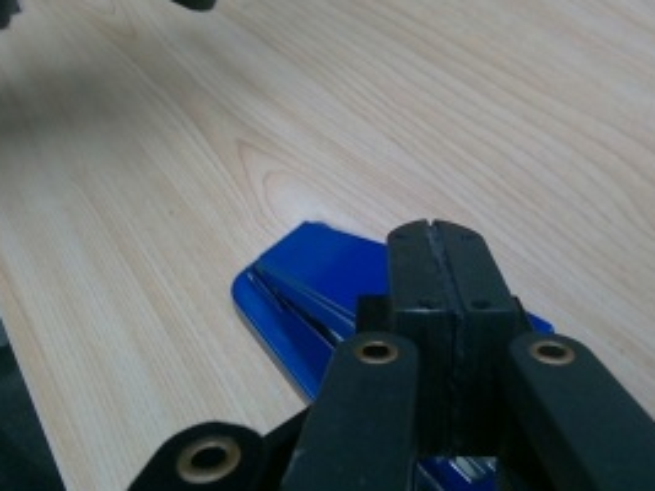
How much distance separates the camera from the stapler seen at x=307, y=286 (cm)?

approximately 19.4 centimeters

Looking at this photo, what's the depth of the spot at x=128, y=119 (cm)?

approximately 30.5 centimeters

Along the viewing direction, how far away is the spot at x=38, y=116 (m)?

approximately 0.322 meters

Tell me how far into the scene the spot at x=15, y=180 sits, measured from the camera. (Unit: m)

approximately 0.291 meters

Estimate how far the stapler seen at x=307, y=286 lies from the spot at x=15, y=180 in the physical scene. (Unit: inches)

approximately 7.3 inches

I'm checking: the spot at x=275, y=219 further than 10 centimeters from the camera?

yes

